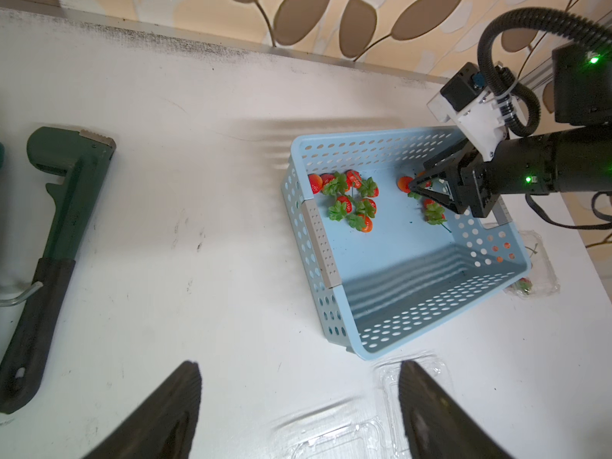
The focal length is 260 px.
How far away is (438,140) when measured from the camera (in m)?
0.387

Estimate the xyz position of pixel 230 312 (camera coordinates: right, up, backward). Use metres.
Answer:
(-0.079, -0.081, -0.268)

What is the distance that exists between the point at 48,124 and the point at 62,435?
0.267 m

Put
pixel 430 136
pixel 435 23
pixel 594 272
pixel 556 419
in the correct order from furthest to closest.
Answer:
pixel 594 272 > pixel 435 23 > pixel 556 419 > pixel 430 136

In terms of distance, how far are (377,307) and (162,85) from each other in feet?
1.235

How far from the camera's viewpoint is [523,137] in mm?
295

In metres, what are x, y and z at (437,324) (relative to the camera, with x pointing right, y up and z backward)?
(0.131, -0.090, -0.262)

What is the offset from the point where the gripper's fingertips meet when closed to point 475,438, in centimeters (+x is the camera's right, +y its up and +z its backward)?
(4.2, 0.3, 3.4)

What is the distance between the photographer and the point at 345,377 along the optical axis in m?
0.294

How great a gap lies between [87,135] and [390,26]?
479 mm

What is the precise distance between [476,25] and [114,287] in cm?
69.7

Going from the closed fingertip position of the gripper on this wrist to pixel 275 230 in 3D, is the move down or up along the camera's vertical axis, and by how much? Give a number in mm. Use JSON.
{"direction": "up", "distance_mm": 48}

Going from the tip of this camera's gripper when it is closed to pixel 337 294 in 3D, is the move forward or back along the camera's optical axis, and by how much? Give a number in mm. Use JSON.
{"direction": "forward", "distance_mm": 133}

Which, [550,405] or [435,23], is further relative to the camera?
[435,23]

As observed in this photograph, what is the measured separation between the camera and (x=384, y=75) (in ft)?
1.609

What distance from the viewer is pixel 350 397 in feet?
0.948

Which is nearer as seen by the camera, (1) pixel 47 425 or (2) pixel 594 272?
(1) pixel 47 425

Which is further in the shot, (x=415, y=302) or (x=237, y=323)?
(x=415, y=302)

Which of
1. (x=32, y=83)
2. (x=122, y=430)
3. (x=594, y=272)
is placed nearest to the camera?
(x=122, y=430)

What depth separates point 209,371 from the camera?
0.808 feet

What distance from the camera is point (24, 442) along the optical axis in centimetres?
18.9

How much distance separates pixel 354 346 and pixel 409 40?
518mm

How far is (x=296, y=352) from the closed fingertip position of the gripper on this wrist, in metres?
0.201

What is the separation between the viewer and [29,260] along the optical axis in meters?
0.217

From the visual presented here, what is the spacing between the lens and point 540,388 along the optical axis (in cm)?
40.1

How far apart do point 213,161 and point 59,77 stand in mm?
177

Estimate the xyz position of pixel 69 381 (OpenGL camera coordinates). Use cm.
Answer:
(-19.5, -11.8, -20.7)
